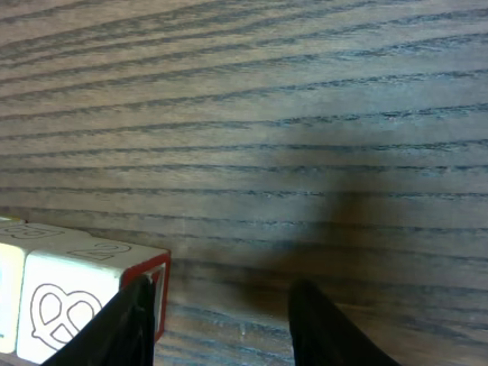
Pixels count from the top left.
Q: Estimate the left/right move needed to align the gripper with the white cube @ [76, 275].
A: left by 4.1 centimeters
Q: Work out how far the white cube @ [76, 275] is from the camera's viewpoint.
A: 9.5 centimeters
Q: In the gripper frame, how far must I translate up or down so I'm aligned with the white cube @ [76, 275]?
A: up by 0.5 centimeters
